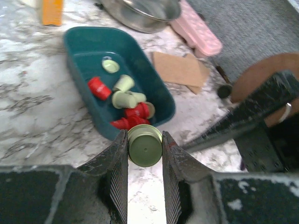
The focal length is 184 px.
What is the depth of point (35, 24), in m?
0.391
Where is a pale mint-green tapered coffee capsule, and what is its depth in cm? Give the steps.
Location: (145, 148)
Endpoints: (144, 124), (145, 167)
Size in pixels = √((145 − 144)² + (167 − 124)²) = 43 px
True size ≈ 3.3 cm
Depth = focal length × true size ÷ size in pixels = 184 × 3.3 ÷ 43 = 14.1 cm
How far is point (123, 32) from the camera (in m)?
0.413
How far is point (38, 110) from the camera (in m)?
0.306
